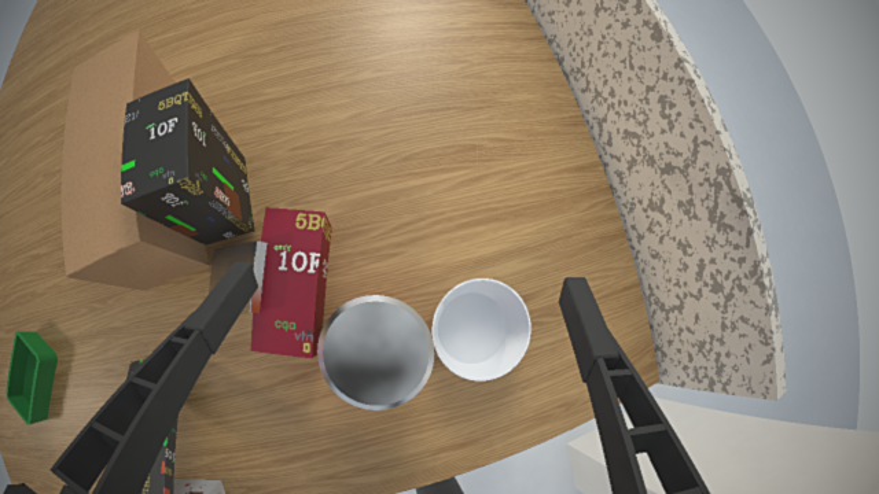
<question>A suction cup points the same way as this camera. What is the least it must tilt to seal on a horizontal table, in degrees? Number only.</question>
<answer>15</answer>
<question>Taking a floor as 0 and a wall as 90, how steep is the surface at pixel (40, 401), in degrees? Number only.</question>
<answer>89</answer>
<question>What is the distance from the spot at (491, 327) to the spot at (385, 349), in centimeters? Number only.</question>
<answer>14.9</answer>
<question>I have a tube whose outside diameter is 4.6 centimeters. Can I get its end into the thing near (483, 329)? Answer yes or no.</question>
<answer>yes</answer>
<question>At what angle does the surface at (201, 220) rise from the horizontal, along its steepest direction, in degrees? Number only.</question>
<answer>90</answer>
